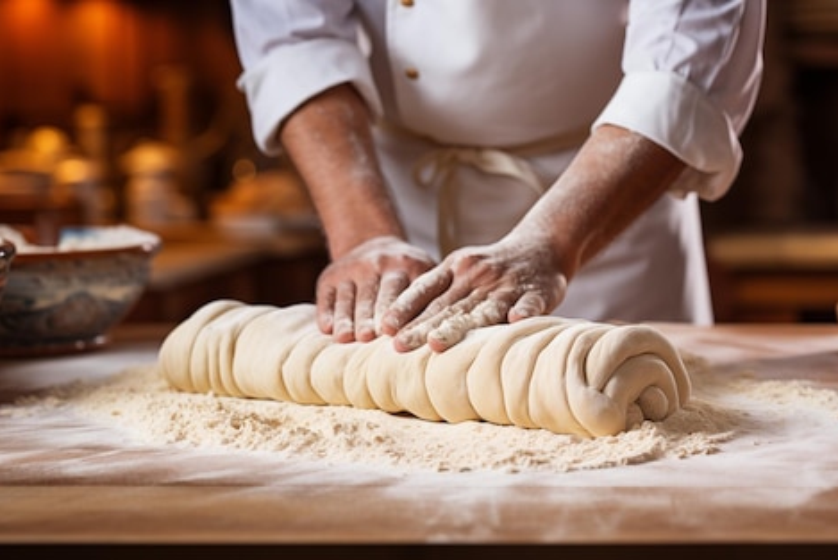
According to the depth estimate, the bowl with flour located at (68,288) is 2.19 metres from the camera.
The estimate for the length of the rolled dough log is 0.47 metres.
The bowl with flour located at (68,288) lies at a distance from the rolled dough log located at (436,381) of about 0.55 metres.
